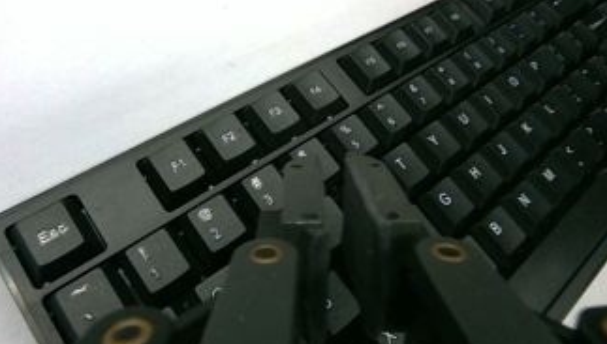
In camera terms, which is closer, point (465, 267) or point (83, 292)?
point (465, 267)

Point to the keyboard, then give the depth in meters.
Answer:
(465, 123), 0.160 meters

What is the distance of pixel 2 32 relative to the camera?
15.5 cm

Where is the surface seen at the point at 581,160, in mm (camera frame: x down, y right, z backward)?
(-5, 114, -167)

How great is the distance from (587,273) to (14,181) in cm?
20.3

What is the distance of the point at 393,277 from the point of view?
0.253 ft

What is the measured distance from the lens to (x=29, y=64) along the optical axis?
0.152 m

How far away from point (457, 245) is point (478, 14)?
0.544 feet

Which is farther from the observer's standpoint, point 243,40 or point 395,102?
point 243,40

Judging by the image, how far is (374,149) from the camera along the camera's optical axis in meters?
0.146

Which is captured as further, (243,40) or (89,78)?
(243,40)

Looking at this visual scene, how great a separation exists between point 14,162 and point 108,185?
43 mm

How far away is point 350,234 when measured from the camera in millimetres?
99

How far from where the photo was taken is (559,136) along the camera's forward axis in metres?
0.175

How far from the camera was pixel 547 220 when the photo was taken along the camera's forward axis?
157mm

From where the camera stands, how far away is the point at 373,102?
0.154m

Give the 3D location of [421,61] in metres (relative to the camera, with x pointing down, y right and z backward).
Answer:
(-0.047, 0.050, -0.173)

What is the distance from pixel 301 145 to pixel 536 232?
0.094m
